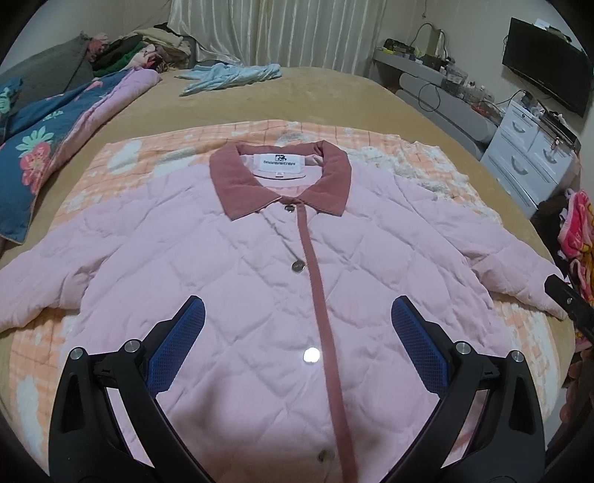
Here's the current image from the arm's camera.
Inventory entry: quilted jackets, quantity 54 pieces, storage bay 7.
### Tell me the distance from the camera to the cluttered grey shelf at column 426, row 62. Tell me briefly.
Close to 60 inches.

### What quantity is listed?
The listed quantity is 54 pieces.

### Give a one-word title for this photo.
Laundry

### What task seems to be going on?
Folding a jacket

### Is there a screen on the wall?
Yes, a dark screen is mounted on the wall.

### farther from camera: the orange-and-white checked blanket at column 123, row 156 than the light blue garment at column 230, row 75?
no

